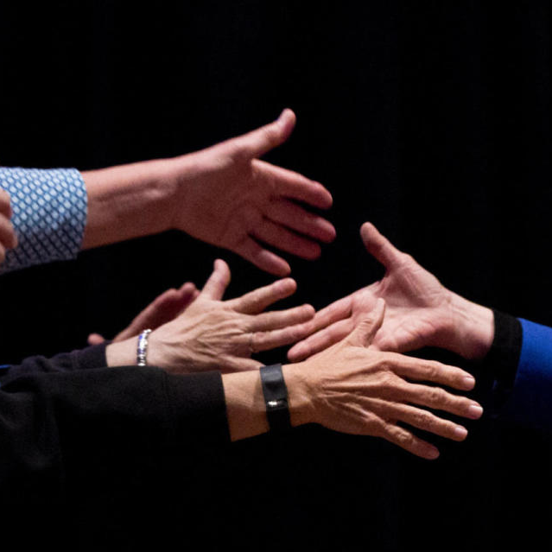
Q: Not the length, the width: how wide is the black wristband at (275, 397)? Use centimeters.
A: 2.2 centimeters
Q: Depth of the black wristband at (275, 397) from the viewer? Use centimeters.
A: 112.5 centimeters
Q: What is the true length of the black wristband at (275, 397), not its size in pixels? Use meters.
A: 0.065 meters
